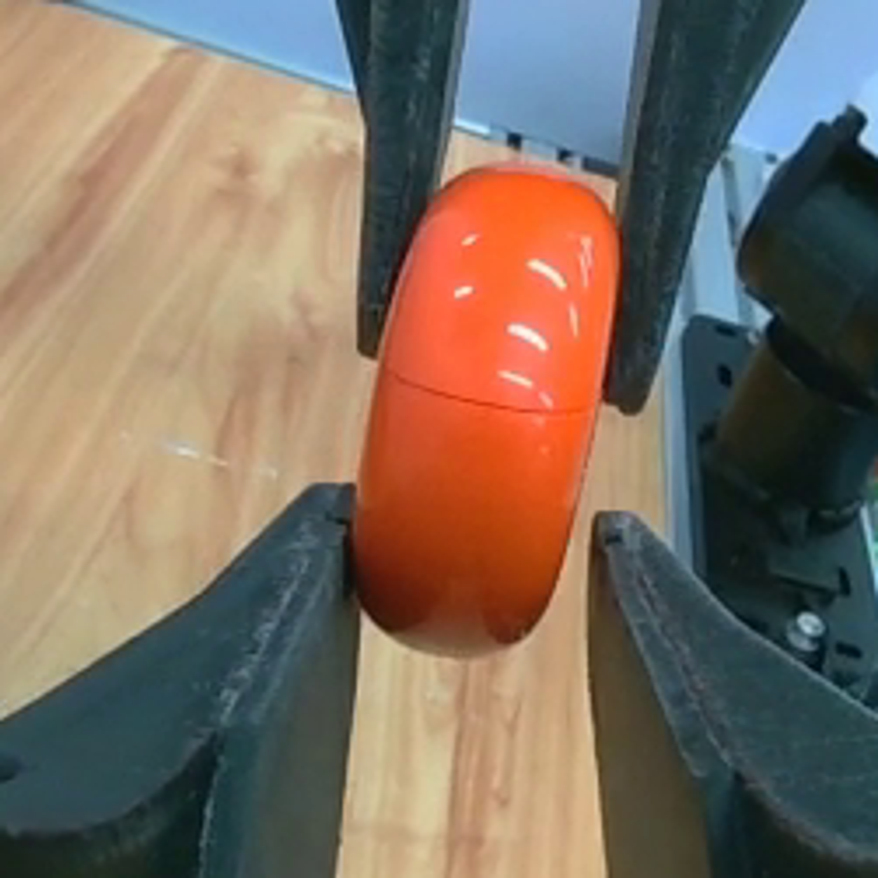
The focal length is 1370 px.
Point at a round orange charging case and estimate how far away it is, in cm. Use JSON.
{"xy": [498, 327], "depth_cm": 11.5}
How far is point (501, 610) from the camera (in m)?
0.122
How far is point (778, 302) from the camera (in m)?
0.480
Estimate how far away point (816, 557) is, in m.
0.508
